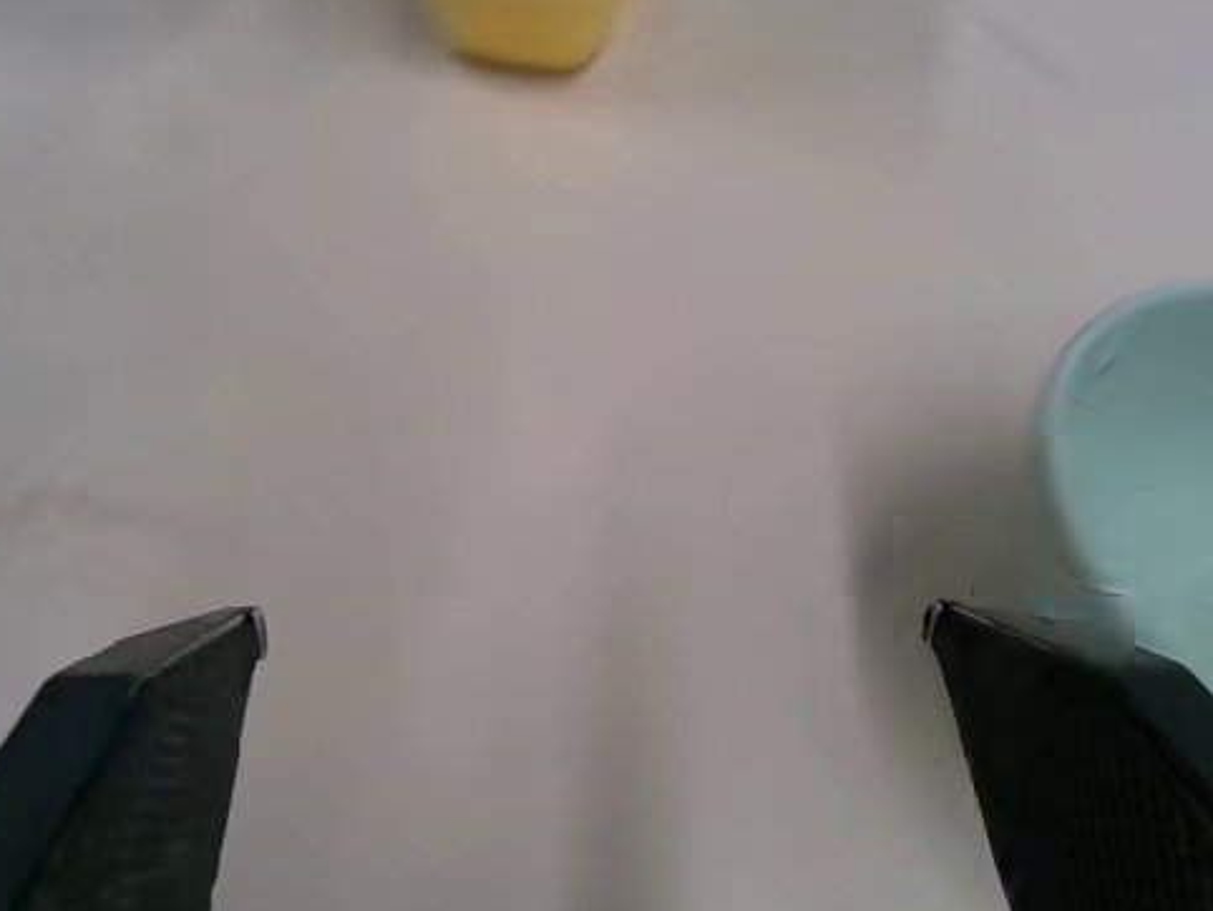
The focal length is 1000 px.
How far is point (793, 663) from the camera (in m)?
0.202
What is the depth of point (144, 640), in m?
0.086
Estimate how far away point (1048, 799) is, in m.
0.080
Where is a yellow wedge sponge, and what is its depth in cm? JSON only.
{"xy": [529, 13], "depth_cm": 27.6}
